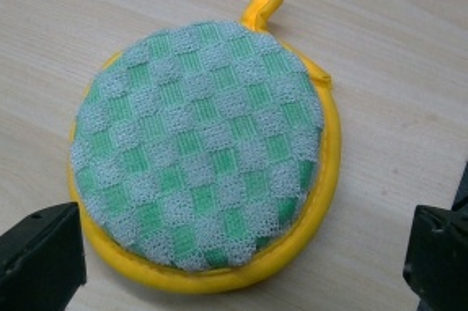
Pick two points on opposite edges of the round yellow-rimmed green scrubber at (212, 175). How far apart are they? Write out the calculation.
Physical span: about 11.4 cm
Edges: (165, 29), (248, 283)
Span in the image = sqrt((248 - 165)^2 + (283 - 29)^2) = 267 px
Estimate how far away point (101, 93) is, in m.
0.15
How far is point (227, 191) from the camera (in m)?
0.13
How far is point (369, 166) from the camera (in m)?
0.16
